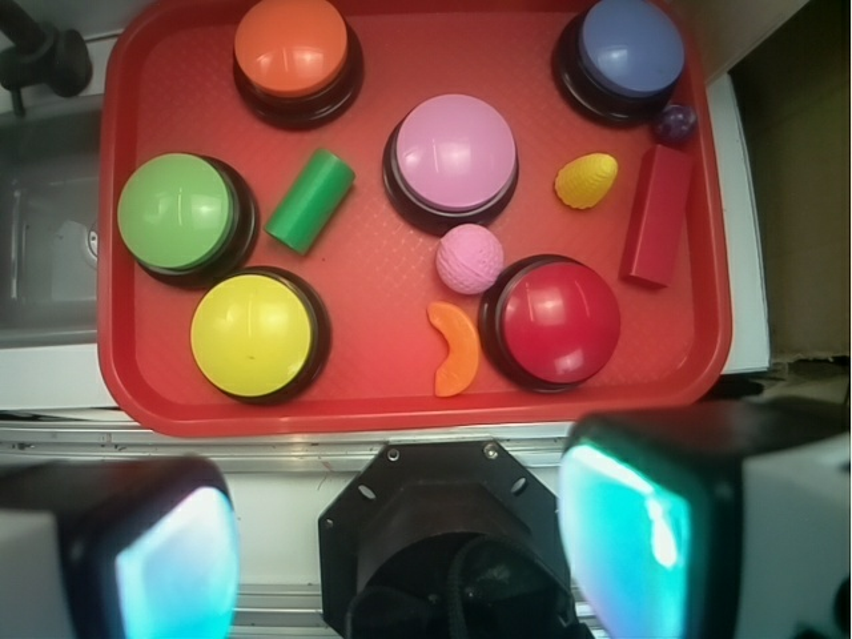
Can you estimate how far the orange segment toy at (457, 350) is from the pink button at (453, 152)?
4.8 in
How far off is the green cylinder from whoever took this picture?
10.5 in
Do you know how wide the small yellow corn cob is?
1.6 in
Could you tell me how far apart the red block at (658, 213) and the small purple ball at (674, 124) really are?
2.4 in
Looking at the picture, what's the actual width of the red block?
1.3 in
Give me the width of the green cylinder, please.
1.2 in
